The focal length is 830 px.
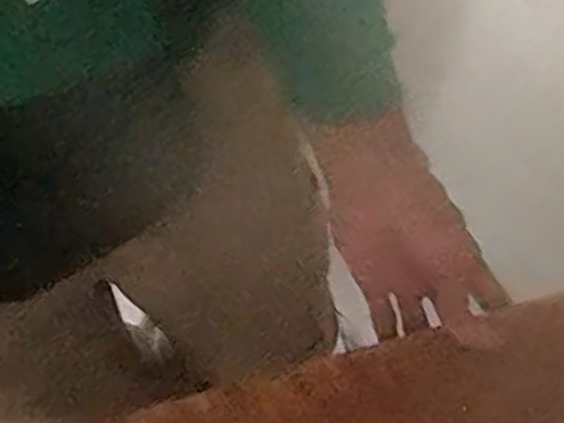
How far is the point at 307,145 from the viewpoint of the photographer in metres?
0.534

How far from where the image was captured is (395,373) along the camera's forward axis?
539 millimetres

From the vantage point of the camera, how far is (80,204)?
19.72 inches

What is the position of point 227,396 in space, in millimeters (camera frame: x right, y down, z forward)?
(-34, 114, 503)

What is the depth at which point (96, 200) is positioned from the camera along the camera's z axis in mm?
508

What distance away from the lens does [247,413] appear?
1.626 ft

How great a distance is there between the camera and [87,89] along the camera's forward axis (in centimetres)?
46.6

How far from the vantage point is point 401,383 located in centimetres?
53.4

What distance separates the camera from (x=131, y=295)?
733 millimetres

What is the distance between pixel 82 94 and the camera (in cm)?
46.5
